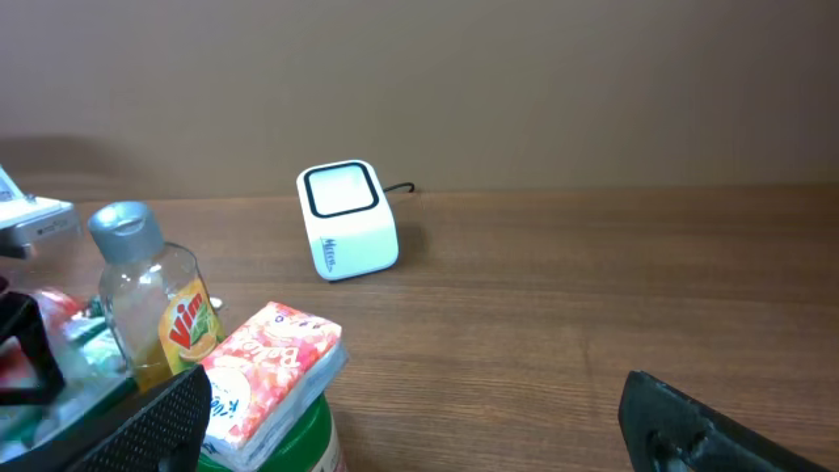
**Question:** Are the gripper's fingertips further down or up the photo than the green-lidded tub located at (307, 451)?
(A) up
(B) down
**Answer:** A

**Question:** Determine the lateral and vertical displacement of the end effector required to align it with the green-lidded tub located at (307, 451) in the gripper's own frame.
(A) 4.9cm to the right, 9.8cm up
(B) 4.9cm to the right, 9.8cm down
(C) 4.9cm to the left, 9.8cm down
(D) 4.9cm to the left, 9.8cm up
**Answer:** C

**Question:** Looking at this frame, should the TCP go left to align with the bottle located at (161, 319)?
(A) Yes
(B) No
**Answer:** A

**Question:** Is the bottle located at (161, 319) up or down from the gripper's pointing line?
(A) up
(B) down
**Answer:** B

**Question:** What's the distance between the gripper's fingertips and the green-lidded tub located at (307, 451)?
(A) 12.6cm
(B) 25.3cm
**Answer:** A

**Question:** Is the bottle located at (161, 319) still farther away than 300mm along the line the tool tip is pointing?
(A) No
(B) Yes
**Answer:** A

